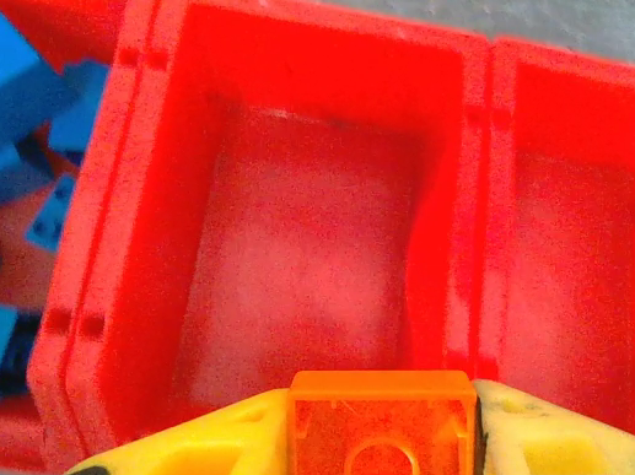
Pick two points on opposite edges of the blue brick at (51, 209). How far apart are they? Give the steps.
Actual size ≈ 3.1 cm
Endpoints: (39, 246), (63, 176)
Size in the image = sqrt((63 - 39)^2 + (246 - 176)^2) = 74 px
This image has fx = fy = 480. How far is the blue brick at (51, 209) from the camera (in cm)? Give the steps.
Distance from the camera = focal length * actual size / size in the image = 480 * 3.1 / 74 = 20.1 cm
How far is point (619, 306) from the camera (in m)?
0.249
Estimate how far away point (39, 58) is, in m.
0.170
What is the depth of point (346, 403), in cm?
8.0
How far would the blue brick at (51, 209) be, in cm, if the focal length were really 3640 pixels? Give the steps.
Distance from the camera = focal length * actual size / size in the image = 3640 * 3.1 / 74 = 152.5 cm
